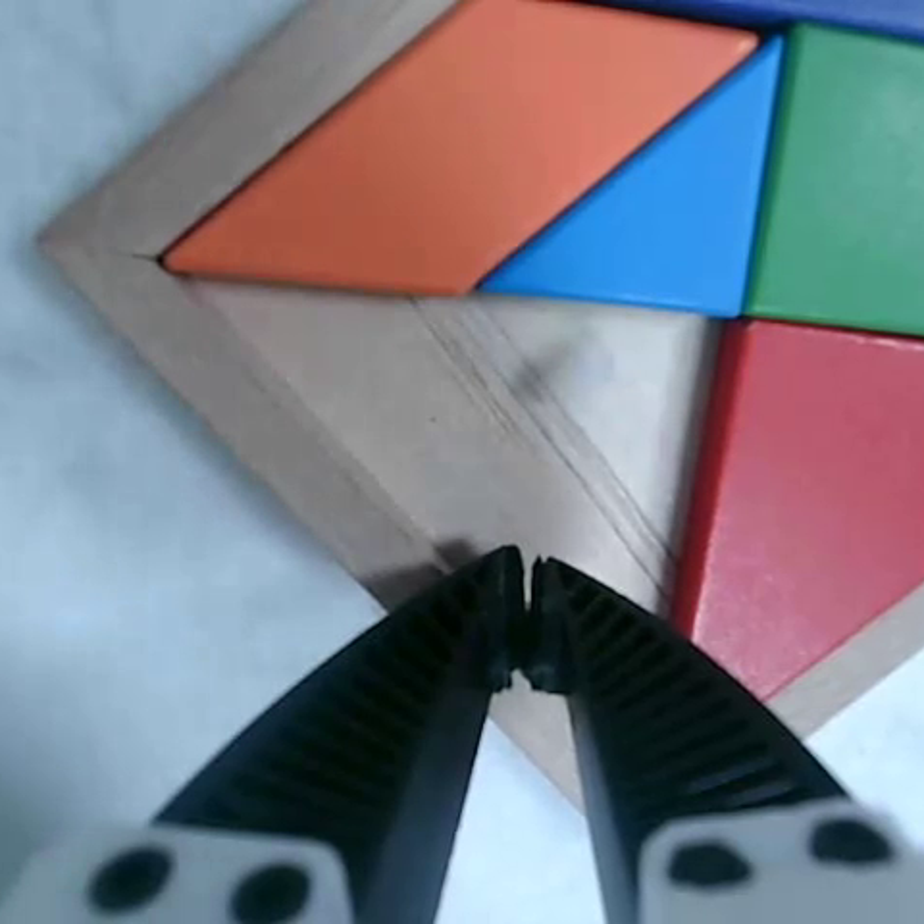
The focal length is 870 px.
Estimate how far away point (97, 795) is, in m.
0.126
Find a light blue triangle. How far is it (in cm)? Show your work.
Position in the image: (661, 235)
Endpoints: (628, 161), (741, 297)
Span in the image = √((741 - 628)² + (297 - 161)²) = 177 px
Real span ≈ 2.4 cm
Distance from the camera = focal length · real span / span in the image = 870 · 2.4 / 177 = 11.8 cm
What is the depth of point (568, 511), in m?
0.130
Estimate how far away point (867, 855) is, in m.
0.070
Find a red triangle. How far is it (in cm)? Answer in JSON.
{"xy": [863, 457], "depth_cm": 13.2}
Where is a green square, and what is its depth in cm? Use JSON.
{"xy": [901, 154], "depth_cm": 12.1}
